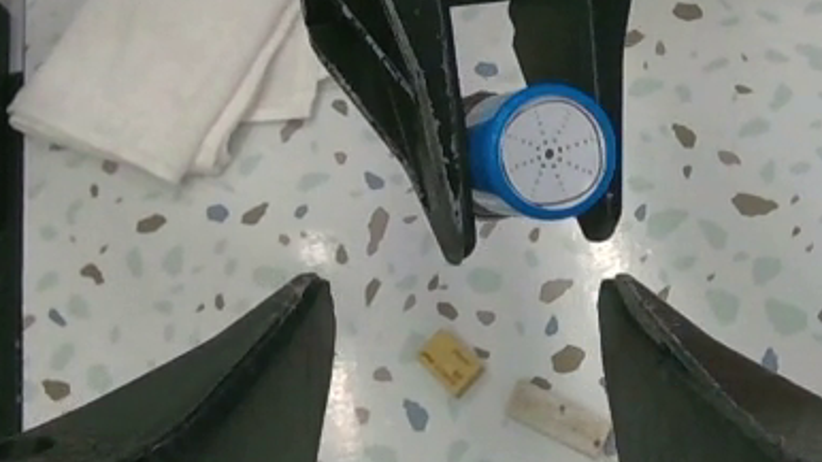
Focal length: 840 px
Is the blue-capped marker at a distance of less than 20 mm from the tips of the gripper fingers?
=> no
